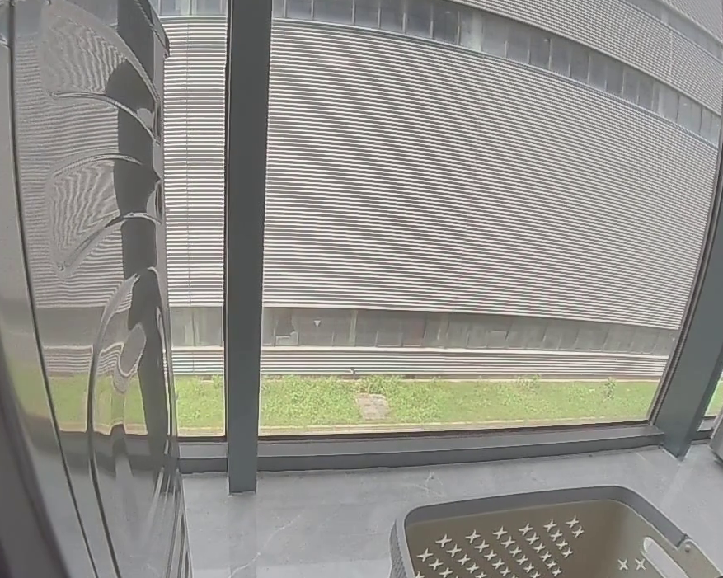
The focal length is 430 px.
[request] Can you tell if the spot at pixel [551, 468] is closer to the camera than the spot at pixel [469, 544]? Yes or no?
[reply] no
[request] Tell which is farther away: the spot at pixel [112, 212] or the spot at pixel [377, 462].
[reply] the spot at pixel [377, 462]
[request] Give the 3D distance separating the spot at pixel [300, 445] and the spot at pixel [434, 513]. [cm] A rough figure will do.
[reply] 65 cm
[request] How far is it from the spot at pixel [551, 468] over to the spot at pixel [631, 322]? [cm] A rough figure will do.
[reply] 53 cm
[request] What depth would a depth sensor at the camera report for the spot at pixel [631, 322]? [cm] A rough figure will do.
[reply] 129 cm
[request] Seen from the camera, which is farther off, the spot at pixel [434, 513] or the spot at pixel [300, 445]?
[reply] the spot at pixel [300, 445]
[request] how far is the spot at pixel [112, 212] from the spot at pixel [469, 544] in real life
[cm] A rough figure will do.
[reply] 51 cm
